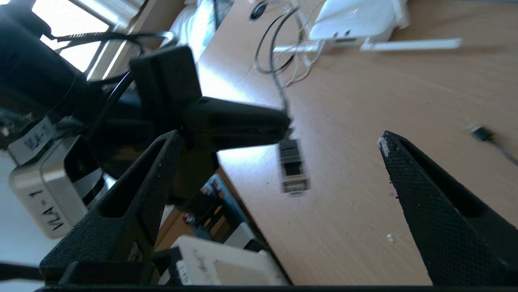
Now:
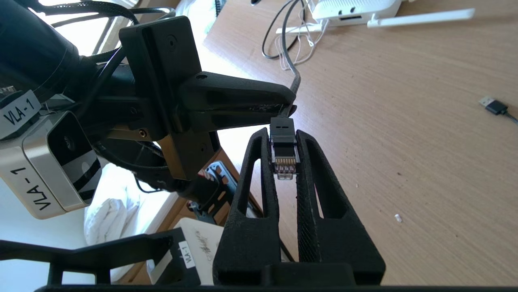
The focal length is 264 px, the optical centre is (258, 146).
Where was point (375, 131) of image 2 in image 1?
[368, 151]
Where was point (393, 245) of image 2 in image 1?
[385, 265]
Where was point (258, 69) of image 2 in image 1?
[256, 86]
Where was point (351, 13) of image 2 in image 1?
[346, 35]
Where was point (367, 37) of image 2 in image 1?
[361, 60]
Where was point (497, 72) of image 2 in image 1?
[483, 100]
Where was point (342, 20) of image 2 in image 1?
[338, 42]
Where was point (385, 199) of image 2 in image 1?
[378, 219]
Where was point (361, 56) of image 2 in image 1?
[355, 78]
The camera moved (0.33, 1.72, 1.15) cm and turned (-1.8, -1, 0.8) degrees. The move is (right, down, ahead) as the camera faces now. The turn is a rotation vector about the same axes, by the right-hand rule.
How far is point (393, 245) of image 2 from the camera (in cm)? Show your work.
Same point in image 1: (385, 265)
Lens distortion: small
Corrected for the turn = (385, 265) rotated by (1.8, 1, -0.8) degrees = (391, 254)
Parallax in y = 254 - 245 = 9 px, too small to triangulate
Depth by eye ≈ 36.0 cm
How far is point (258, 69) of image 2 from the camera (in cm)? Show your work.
Same point in image 1: (256, 86)
Lens distortion: small
Corrected for the turn = (256, 86) rotated by (1.8, 1, -0.8) degrees = (260, 77)
Parallax in y = 77 - 69 = 8 px, too small to triangulate
Depth by eye ≈ 76.1 cm
